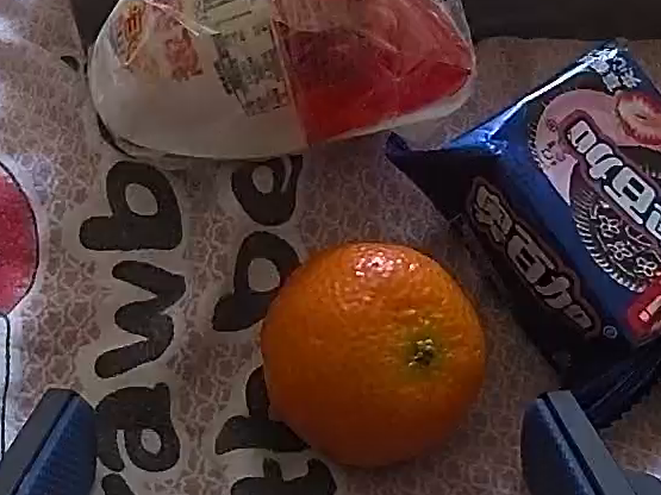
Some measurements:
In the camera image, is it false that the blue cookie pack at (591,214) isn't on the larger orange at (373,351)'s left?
no

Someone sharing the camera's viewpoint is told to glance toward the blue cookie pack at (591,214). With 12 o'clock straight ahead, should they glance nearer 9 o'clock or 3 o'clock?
3 o'clock

